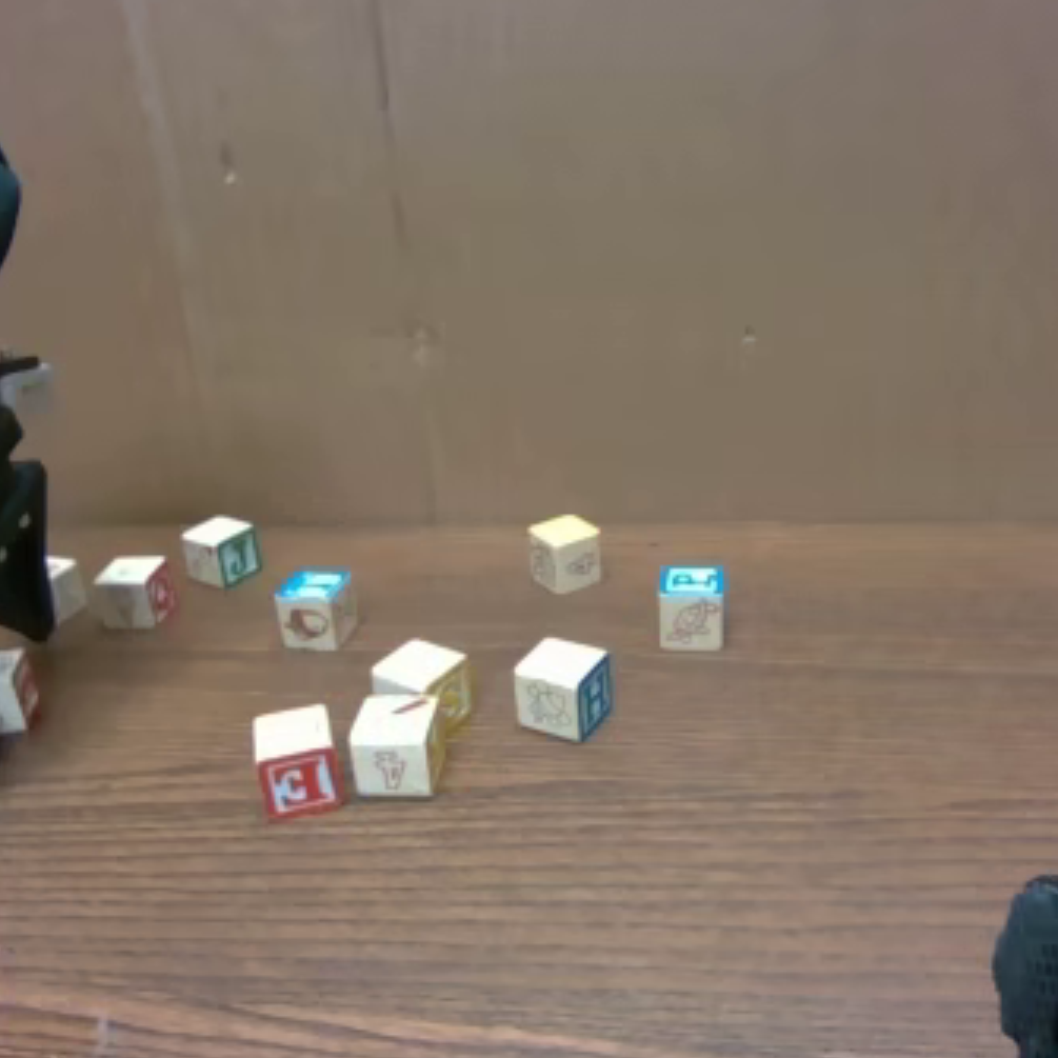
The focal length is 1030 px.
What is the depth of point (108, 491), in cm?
68.6
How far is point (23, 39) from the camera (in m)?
0.558
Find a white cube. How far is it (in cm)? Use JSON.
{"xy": [399, 727], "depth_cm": 40.2}
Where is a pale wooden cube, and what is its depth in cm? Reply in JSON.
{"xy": [566, 667], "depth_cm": 43.3}
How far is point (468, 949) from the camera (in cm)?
33.5
